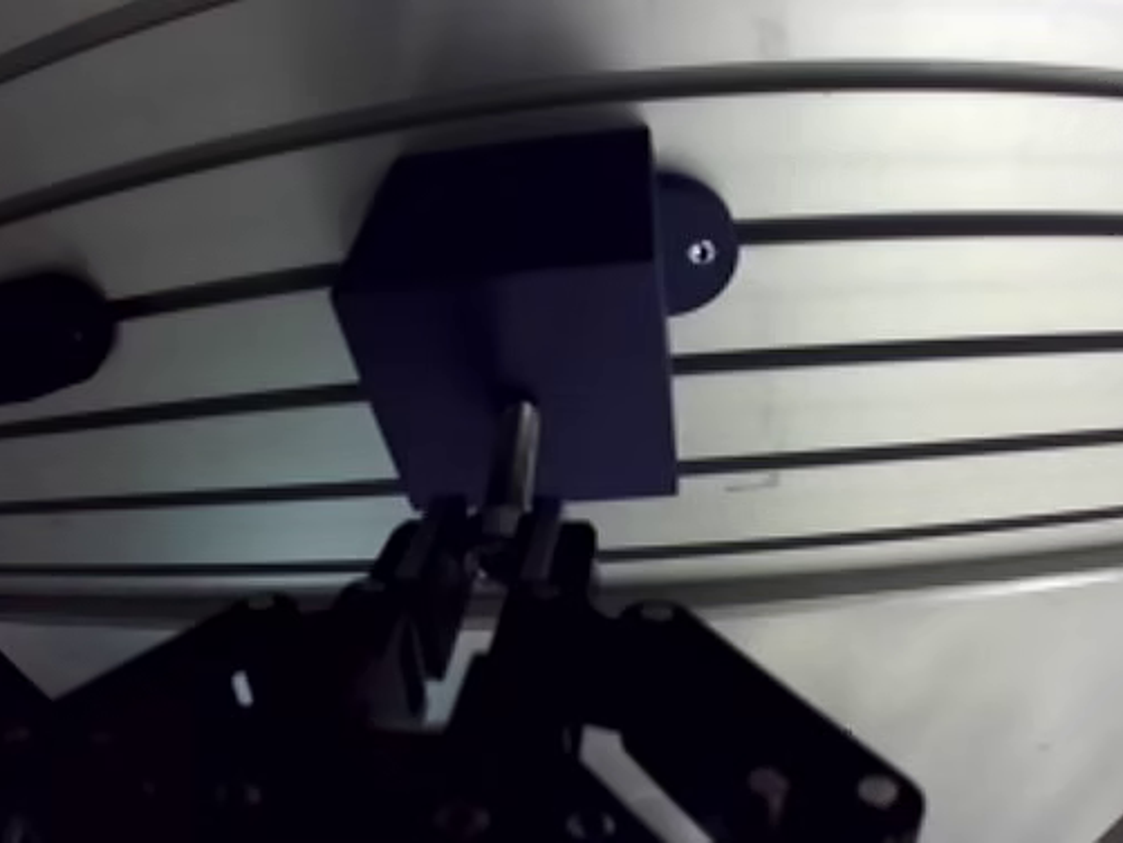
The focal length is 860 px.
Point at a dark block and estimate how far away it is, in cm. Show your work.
Location: (500, 306)
Endpoints: (347, 337), (664, 310)
Size in pixels = sqrt((664 - 347)^2 + (337 - 310)^2) = 318 px
Physical size ≈ 7.4 cm
Depth = focal length * physical size / size in pixels = 860 * 7.4 / 318 = 20.0 cm
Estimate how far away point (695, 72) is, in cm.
22.3
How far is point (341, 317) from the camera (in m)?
0.187
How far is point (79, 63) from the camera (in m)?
0.199
